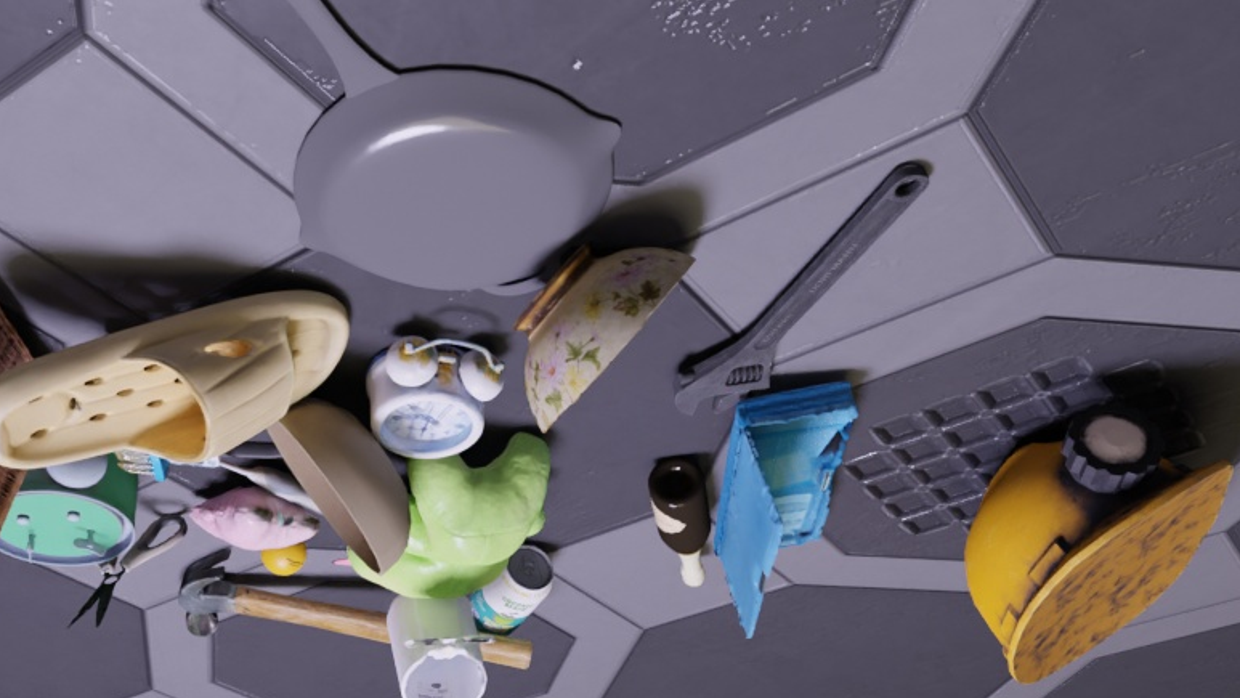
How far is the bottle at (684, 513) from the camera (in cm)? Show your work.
Opposite edges: (677, 455), (692, 587)
True size: about 11.4 cm
Size in pixels = sqrt((692 - 677)^2 + (587 - 455)^2) = 133 px
Focal length: about 1470 px
Distance = focal length * true size / size in pixels = 1470 * 11.4 / 133 = 126.0 cm
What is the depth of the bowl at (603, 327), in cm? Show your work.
Opposite edges: (688, 254), (537, 426)
True size: about 14.7 cm
Size in pixels = sqrt((688 - 537)^2 + (426 - 254)^2) = 229 px
Distance = focal length * true size / size in pixels = 1470 * 14.7 / 229 = 94.4 cm
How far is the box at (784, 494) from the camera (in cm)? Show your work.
Opposite edges: (821, 383), (747, 638)
True size: about 21.0 cm
Size in pixels = sqrt((821 - 747)^2 + (638 - 383)^2) = 266 px
Distance = focal length * true size / size in pixels = 1470 * 21.0 / 266 = 116.1 cm
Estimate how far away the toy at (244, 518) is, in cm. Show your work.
Opposite edges: (185, 514), (320, 525)
True size: about 11.2 cm
Size in pixels = sqrt((320 - 185)^2 + (525 - 514)^2) = 135 px
Distance = focal length * true size / size in pixels = 1470 * 11.2 / 135 = 122.0 cm
